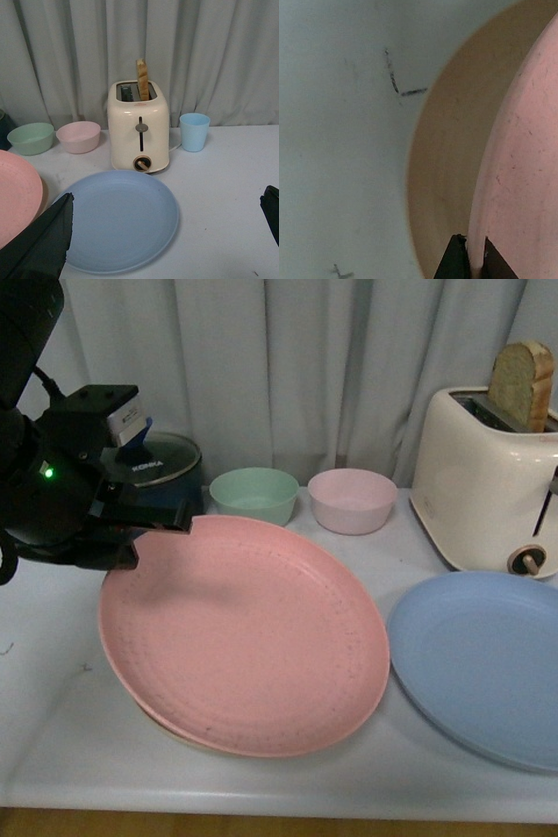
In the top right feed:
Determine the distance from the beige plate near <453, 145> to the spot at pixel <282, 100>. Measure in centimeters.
Around 9.6 cm.
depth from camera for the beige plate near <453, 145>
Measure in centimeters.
Around 19.6 cm.
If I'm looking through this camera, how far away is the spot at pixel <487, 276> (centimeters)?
Around 8.1 cm.
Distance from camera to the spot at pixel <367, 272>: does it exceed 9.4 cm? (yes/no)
Yes.
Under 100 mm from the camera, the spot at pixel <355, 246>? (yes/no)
No.
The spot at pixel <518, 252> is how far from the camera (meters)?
Around 0.118 m.
